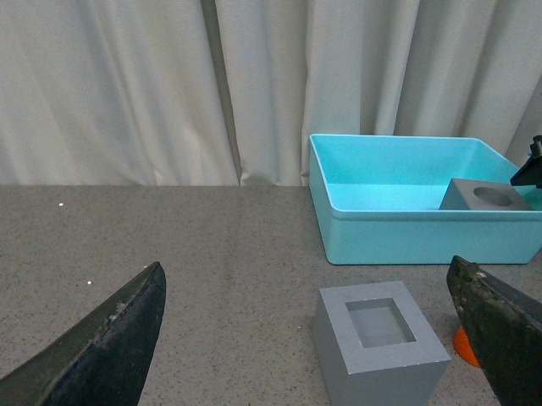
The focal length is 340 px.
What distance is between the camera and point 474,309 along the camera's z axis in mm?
88

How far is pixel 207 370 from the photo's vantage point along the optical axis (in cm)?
34.6

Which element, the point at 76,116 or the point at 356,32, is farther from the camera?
the point at 76,116

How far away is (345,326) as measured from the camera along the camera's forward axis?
0.303 meters

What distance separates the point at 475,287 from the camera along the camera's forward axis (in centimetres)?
8.7

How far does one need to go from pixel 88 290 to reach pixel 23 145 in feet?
1.120

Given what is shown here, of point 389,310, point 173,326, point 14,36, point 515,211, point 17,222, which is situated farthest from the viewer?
point 17,222

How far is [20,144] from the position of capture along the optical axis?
0.593 meters

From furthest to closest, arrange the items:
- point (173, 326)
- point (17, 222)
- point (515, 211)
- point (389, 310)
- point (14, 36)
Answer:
point (17, 222), point (14, 36), point (515, 211), point (173, 326), point (389, 310)

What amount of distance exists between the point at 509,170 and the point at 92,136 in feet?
2.294

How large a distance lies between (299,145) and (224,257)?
0.877 feet

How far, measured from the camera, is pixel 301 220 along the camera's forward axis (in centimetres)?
57.1

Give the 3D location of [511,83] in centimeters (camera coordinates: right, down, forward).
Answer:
(41.7, -21.6, 57.9)

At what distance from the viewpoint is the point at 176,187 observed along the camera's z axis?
0.652 m

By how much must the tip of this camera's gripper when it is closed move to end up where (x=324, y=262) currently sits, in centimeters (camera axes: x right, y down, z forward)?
(6.8, 6.0, 38.5)

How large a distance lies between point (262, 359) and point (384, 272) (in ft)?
0.704

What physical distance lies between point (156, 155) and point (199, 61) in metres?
0.191

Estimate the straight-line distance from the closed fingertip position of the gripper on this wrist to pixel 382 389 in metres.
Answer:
0.248

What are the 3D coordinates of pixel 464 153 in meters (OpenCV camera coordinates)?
(0.370, -0.104, 0.640)

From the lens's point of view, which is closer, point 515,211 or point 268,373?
point 268,373

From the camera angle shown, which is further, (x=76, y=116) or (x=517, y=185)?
(x=76, y=116)

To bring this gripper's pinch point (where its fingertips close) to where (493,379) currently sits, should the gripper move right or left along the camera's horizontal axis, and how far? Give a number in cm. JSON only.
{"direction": "right", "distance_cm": 4.5}

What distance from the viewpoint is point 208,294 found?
0.430m

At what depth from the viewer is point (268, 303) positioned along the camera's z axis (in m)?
0.421

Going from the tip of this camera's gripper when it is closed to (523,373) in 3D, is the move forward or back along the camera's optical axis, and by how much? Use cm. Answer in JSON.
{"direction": "back", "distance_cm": 2.8}

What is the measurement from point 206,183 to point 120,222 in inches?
6.88

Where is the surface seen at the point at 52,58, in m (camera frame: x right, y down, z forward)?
(-0.331, -0.228, 0.510)
